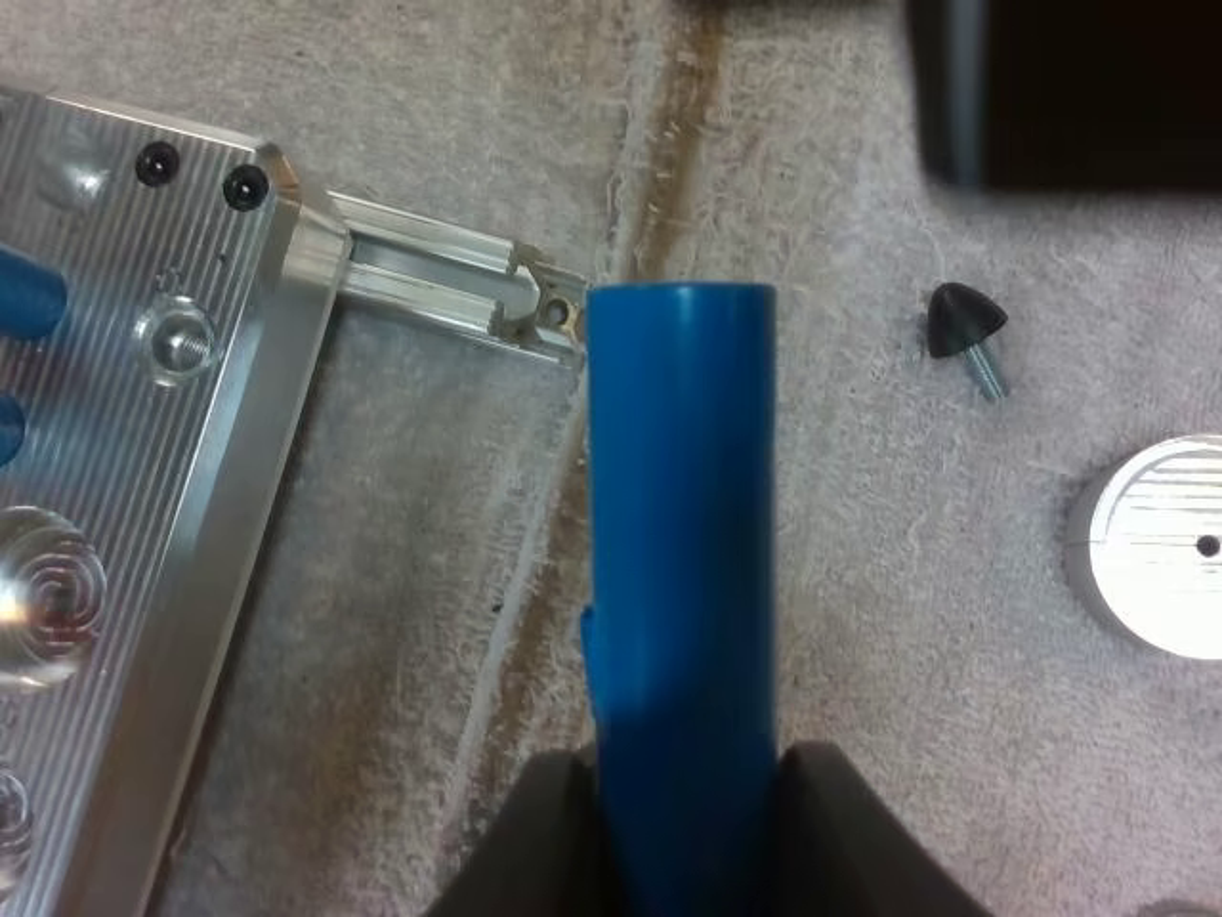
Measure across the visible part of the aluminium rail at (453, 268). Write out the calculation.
Physical size ≈ 2.5 cm
Opposite edges: (438, 324), (465, 229)
Size in pixels = sqrt((465 - 438)^2 + (324 - 229)^2) = 99 px
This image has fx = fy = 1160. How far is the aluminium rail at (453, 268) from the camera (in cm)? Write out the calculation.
Depth = focal length * physical size / size in pixels = 1160 * 2.5 / 99 = 29.3 cm
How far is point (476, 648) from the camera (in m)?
0.303
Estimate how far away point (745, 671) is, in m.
0.091
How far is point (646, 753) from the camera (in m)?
0.091
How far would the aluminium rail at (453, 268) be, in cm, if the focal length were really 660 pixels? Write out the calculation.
Depth = focal length * physical size / size in pixels = 660 * 2.5 / 99 = 16.7 cm
